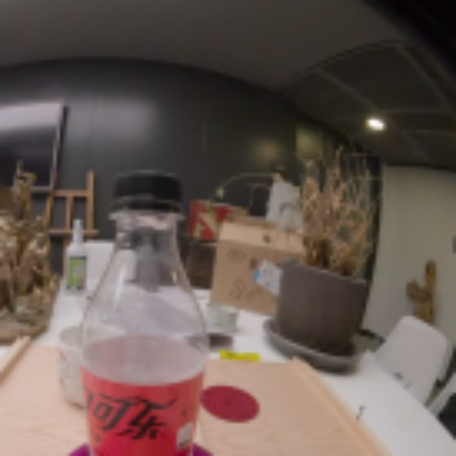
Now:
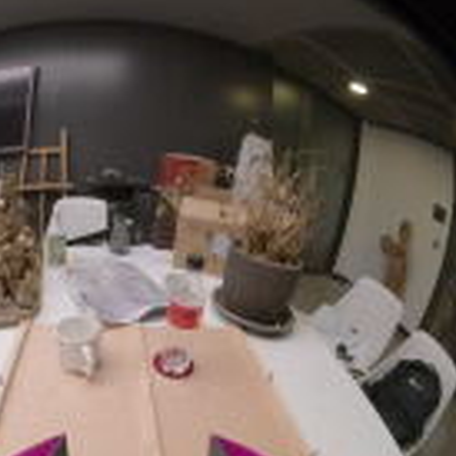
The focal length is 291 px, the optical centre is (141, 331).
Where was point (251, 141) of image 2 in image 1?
[280, 187]
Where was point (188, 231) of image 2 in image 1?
[229, 259]
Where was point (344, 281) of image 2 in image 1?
[372, 336]
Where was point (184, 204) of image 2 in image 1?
[224, 230]
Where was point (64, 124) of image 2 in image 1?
[92, 167]
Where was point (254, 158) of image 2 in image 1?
[283, 205]
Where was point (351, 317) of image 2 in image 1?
[394, 362]
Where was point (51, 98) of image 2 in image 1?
[79, 139]
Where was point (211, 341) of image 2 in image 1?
[272, 376]
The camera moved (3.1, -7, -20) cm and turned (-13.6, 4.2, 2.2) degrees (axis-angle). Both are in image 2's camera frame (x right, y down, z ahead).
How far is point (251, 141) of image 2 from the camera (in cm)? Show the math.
Same point in image 1: (280, 187)
Lens distortion: too large to triangulate
Depth by eye ≈ 188.1 cm
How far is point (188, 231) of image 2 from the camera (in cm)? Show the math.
Same point in image 1: (229, 259)
Lens distortion: too large to triangulate
Depth by eye ≈ 100.1 cm
